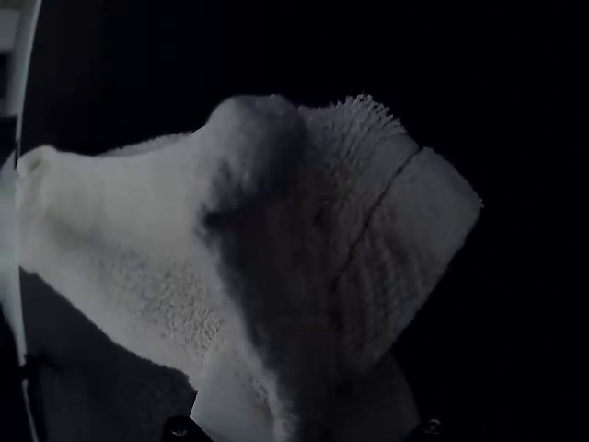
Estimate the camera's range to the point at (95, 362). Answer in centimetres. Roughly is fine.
34 cm
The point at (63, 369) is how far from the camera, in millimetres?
414 mm
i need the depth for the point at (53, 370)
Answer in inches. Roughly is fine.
18 in
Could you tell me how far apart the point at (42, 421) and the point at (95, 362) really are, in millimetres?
327 mm
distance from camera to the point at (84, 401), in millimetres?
377 mm
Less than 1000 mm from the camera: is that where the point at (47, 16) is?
yes
